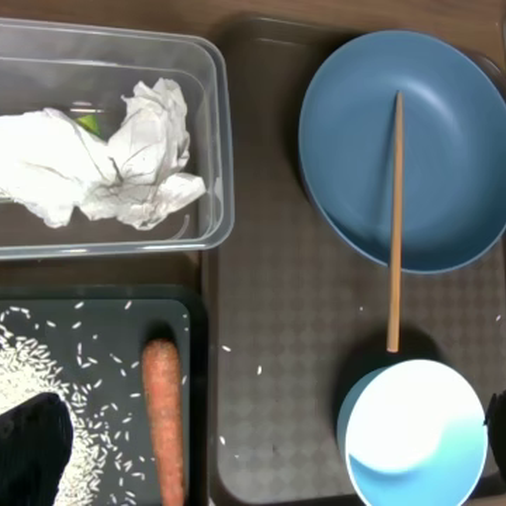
Input: Is the brown serving tray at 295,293 on the left or right of the gripper as seen in the photo?
A. left
B. right
Output: B.
Input: What distance lies between the light blue cup at 411,415 and the tips of the gripper?
A. 33.5 centimeters
B. 65.5 centimeters
C. 17.2 centimeters
Output: A.
Input: Euclidean distance, fingertips → the dark blue dish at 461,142?
A. 39.9 centimeters
B. 21.1 centimeters
Output: A.
